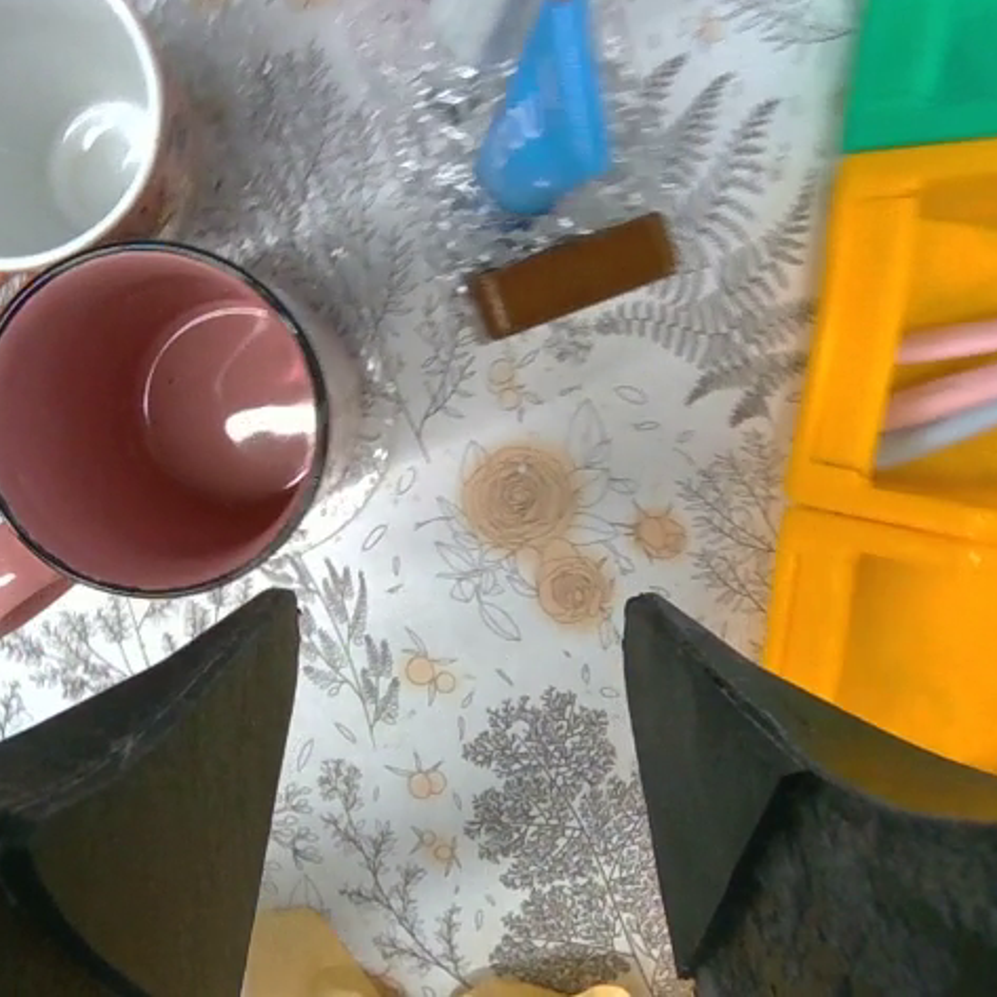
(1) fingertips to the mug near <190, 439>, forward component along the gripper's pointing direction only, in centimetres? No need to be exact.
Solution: ~13 cm.
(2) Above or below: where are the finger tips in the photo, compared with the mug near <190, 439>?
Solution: Below.
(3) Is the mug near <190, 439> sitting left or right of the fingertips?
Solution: Left.
